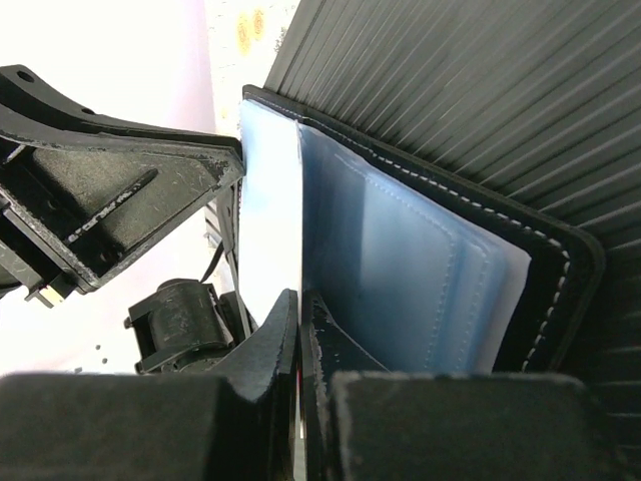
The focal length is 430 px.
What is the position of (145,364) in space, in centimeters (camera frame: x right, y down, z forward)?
(-15.4, 10.9, 37.3)

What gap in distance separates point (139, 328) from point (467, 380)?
1.328 feet

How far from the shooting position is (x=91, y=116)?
19.7 cm

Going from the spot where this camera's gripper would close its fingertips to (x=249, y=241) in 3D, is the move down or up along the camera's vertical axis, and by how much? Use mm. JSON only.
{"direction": "up", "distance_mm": 20}

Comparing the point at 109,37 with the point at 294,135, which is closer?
the point at 294,135

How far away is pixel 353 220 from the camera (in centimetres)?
12.1

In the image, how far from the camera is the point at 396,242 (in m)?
0.106

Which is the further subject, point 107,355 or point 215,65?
point 215,65

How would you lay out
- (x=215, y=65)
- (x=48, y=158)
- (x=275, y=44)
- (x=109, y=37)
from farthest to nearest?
(x=109, y=37) → (x=215, y=65) → (x=275, y=44) → (x=48, y=158)

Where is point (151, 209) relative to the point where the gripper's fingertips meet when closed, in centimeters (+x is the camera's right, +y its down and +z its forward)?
(-6.7, -3.3, 3.8)

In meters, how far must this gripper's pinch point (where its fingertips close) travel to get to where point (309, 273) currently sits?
0.010

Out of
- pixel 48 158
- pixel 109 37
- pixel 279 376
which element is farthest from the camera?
pixel 109 37

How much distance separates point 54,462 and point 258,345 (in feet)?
0.212

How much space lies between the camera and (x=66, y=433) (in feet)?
0.099

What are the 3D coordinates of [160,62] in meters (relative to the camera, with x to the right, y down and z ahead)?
(-0.228, -0.253, 0.607)

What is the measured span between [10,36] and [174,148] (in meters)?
0.507

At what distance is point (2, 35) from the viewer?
507 mm

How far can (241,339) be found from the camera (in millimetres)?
420

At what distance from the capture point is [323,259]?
139 millimetres

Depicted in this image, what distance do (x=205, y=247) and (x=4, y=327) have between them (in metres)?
0.320

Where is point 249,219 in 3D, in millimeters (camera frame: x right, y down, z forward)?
(-31, -9, 186)

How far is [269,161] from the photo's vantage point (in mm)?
160

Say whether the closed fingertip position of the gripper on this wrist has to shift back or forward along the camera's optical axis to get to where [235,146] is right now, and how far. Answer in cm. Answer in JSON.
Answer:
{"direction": "forward", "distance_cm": 4.1}

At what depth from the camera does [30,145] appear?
0.161 meters

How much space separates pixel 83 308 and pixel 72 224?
0.566 m

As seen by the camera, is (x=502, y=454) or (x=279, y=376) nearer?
(x=502, y=454)

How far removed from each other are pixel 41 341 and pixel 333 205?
70.2cm
